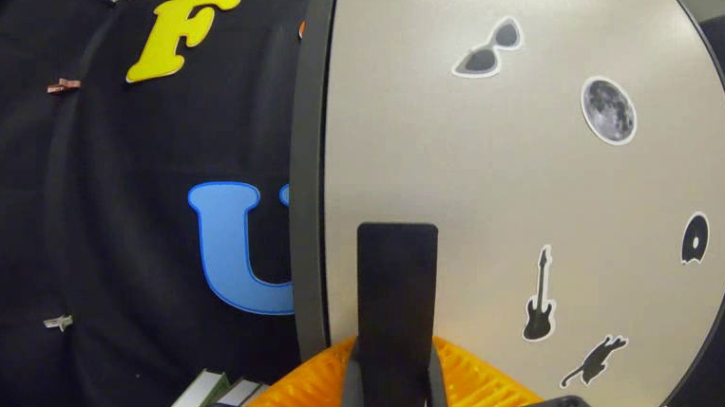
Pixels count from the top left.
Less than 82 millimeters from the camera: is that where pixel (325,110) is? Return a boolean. false
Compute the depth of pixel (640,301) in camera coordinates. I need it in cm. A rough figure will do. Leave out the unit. 13
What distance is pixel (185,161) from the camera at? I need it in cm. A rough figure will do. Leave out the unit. 60
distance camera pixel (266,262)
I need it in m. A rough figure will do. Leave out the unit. 0.60
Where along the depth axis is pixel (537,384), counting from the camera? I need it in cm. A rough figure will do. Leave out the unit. 14
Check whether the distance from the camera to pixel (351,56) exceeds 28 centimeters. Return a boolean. false
